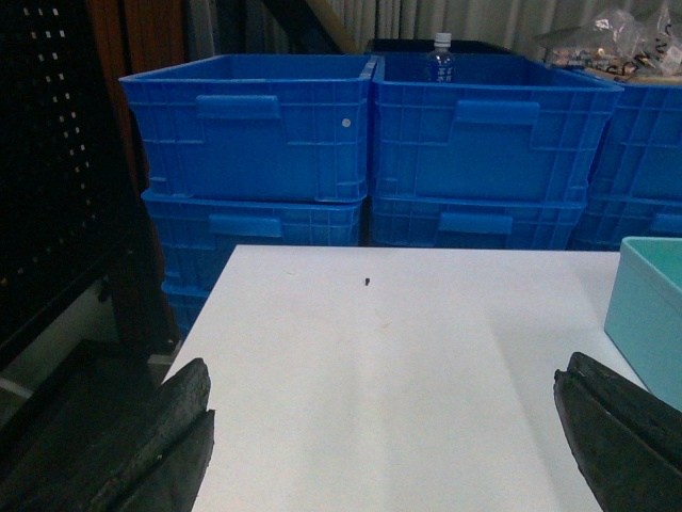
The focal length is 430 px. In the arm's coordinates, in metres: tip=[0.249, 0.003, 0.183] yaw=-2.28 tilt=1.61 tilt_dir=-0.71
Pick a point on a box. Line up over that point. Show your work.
Box: at (650, 309)
Going straight down, the gripper lands: below the image
Error right in the image ~ 0.240 m
Error up in the image ~ 0.224 m
Image right, in the arm's axes = (cos(yaw), sin(yaw)) = (cos(-2.28), sin(-2.28)) = (-0.651, -0.759)
Image up, in the arm's axes = (-sin(yaw), cos(yaw)) = (0.759, -0.651)
Move = error right * image right + error up * image up = 0.240 * (-0.651, -0.759) + 0.224 * (0.759, -0.651) = (0.014, -0.328) m
Goal = tip + move = (0.249, 0.003) + (0.014, -0.328) = (0.263, -0.325) m
Distance to move = sqrt(0.014**2 + (-0.328)**2) = 0.328 m
Lined up to begin with (within 0.02 m)? 0.328 >= 0.02, so no
